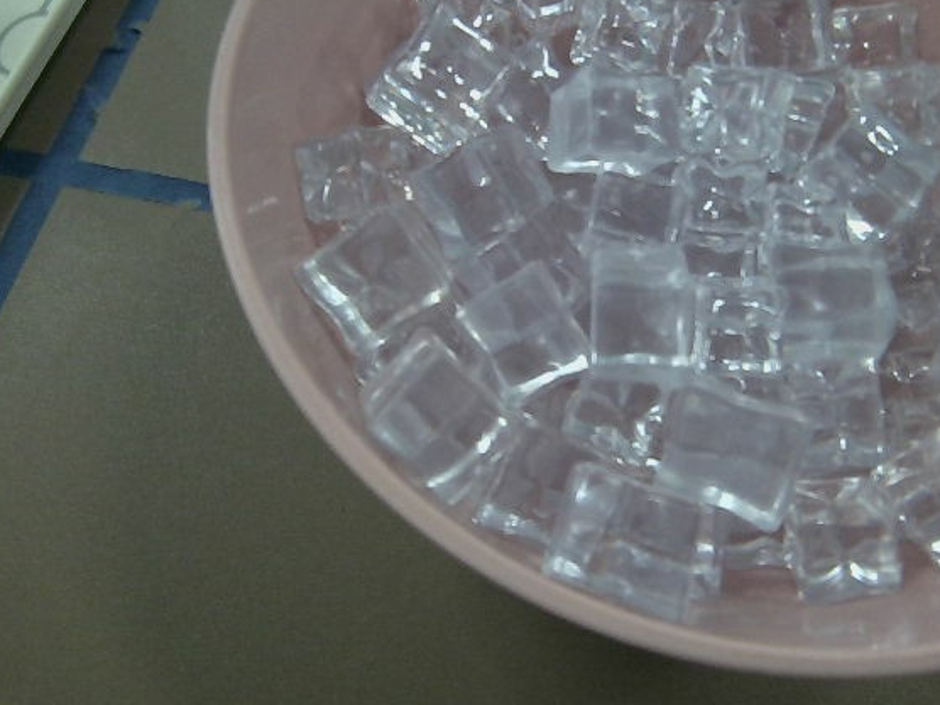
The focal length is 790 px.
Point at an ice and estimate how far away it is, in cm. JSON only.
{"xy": [839, 523], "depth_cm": 15.3}
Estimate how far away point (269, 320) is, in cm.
12.8
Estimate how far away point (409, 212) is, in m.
0.162
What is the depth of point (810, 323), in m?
0.169
